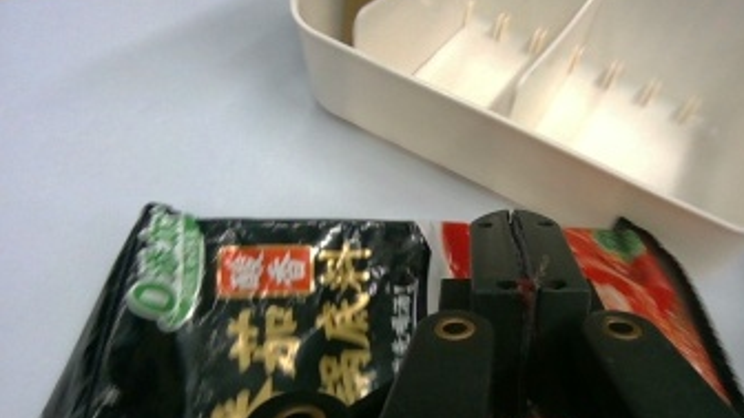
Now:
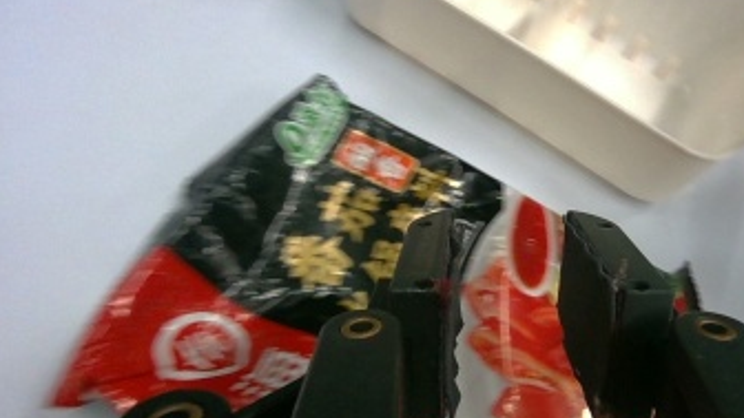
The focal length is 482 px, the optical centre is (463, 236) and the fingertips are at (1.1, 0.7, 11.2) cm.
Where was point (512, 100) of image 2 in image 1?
[508, 180]
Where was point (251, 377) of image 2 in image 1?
out of view
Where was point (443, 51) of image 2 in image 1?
[422, 135]
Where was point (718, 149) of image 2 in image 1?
out of view
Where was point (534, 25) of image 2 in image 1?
[522, 94]
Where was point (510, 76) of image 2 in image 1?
[500, 155]
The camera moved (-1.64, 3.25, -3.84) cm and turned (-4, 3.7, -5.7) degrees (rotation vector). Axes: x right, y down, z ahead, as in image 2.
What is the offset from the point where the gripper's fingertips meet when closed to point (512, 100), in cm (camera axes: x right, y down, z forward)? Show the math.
Same point in image 1: (508, 180)
Lens distortion: small
With the camera's turn undone = (508, 180) rotated by (4, -3.7, 5.7) degrees = (484, 149)
Shift in y = 149 - 100 = 49 px
Pixels from centre = 149 - 236 = -87 px
Depth = (focal length × move down - pixels from centre × move ahead) / shift = (482 × 3.25 - (-87) × (-3.84)) / 49 = (1566.5 - 334.08) / 49 = 1232.42 / 49 = 25.2 cm
Right of the camera = (x - centre x) × depth / focal length = (512 - 463) × 25.2 / 482 = 2.6 cm
Down from the camera = (y - centre y) × depth / focal length = (100 - 236) × 25.2 / 482 = -7.1 cm
Offset = (right, down, depth) - fingertips = (2.6, -7.1, 25.2) - (1.1, 0.7, 11.2) = (1.5, -7.8, 14.0) cm
Between the fingers? no
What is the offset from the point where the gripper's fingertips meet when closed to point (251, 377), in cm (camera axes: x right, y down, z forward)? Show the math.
Same point in image 1: out of view, so can't triangulate
Depth by eye ≈ 14.6 cm
Right of the camera = (x - centre x) × depth / focal length = (251 - 463) × 14.6 / 482 = -6.4 cm
Down from the camera = (y - centre y) × depth / focal length = (377 - 236) × 14.6 / 482 = 4.3 cm
Offset = (right, down, depth) - fingertips = (-6.4, 4.3, 14.6) - (1.1, 0.7, 11.2) = (-7.5, 3.6, 3.4) cm
Between the fingers? no
